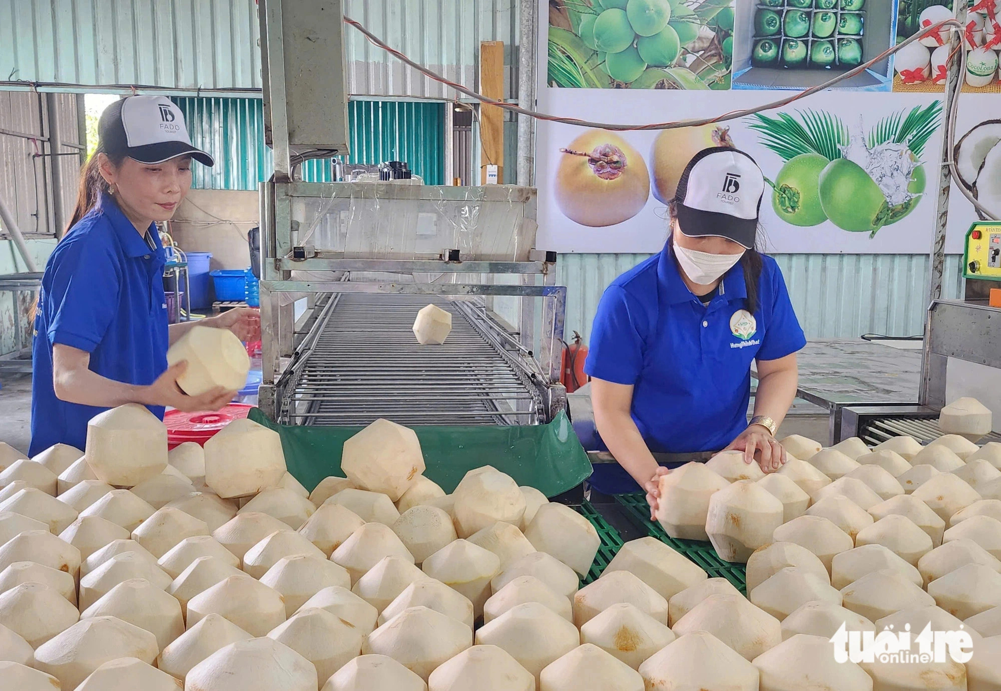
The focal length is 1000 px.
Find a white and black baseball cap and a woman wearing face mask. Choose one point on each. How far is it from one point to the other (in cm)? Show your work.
White and black baseball cap: at (147, 131), depth ≈ 198.8 cm
Woman wearing face mask: at (697, 333), depth ≈ 210.0 cm
Difference across the image ≈ 119.1 cm
Depth difference = 210.0 - 198.8 = 11.2 cm
Total distance = sqrt(difference across the image^2 + depth difference^2) = sqrt(119.1^2 + 11.2^2) = 119.6 cm
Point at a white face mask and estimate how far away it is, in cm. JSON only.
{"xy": [704, 264], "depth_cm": 198.8}
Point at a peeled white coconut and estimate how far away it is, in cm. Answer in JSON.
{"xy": [732, 624], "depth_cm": 124.2}
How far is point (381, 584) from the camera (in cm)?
132.8
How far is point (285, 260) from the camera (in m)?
1.960
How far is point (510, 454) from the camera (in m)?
1.860
